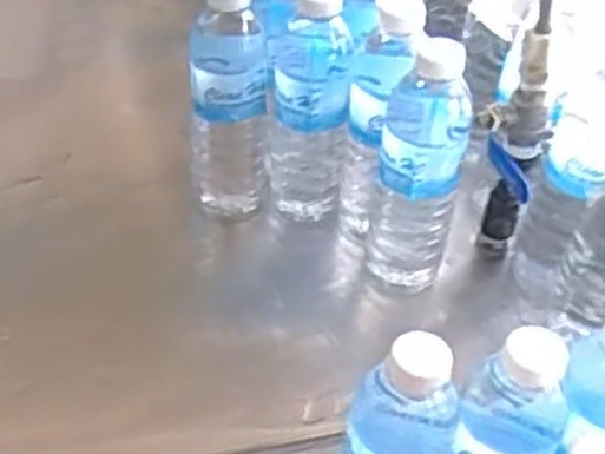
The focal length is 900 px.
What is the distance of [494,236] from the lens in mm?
757

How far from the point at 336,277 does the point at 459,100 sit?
18.1 centimetres

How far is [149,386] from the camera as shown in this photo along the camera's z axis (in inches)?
25.83

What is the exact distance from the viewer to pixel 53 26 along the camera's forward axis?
3.371ft

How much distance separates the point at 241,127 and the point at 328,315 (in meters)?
0.16

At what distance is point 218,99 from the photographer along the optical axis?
691 millimetres

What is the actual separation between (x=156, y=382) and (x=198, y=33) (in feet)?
0.89

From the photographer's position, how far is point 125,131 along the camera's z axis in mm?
870

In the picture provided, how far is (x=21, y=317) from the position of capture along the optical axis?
2.254 ft

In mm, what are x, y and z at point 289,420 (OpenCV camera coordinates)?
(-10, 137, 632)

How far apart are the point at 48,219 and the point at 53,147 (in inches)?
3.97

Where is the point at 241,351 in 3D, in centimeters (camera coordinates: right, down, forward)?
(-4.8, 9.6, 68.6)

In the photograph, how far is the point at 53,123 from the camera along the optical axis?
87.7cm

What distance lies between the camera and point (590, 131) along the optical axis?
0.69 m

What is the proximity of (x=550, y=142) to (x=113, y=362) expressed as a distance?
366mm

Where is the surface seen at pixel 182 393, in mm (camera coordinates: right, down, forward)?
(-89, 122, 649)

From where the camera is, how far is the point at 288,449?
0.61m
